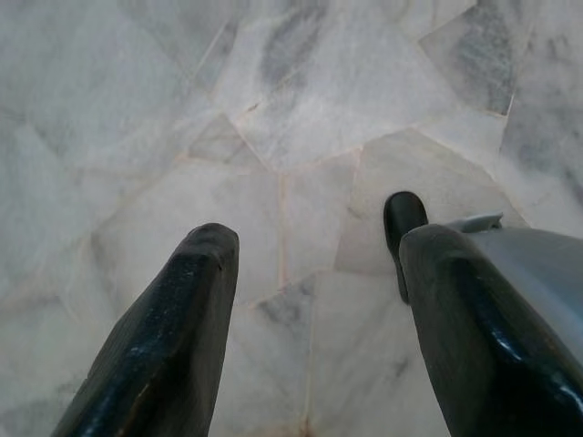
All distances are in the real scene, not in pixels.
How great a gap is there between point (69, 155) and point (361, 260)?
1.855 ft

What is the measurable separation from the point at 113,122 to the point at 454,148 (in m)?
0.604

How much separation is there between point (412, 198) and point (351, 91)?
0.209 meters

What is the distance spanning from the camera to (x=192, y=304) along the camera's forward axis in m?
0.062

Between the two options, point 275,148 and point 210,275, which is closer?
point 210,275

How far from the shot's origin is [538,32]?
23.80 inches

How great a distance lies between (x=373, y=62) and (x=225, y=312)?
0.630 meters

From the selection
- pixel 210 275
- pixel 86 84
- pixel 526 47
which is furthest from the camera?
pixel 86 84

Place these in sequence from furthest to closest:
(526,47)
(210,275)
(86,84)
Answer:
(86,84) > (526,47) > (210,275)

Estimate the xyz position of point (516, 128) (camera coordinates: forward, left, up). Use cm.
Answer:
(60.8, -37.2, 14.9)

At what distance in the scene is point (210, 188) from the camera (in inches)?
25.72

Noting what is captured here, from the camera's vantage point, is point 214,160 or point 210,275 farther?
point 214,160

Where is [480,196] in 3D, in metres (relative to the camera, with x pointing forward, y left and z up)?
(0.613, -0.313, 0.037)

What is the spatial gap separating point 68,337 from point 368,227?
0.587m

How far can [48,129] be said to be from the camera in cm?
68.5

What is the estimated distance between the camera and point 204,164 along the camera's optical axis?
25.77 inches

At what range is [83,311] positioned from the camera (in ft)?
2.231

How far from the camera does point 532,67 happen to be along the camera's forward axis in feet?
1.987

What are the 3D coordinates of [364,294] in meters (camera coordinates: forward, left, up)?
(0.625, -0.122, -0.130)

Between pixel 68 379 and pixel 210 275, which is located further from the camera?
pixel 68 379

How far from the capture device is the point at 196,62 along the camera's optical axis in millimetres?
656

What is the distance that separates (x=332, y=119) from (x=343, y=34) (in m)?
0.149

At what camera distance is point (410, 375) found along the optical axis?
61.9 cm
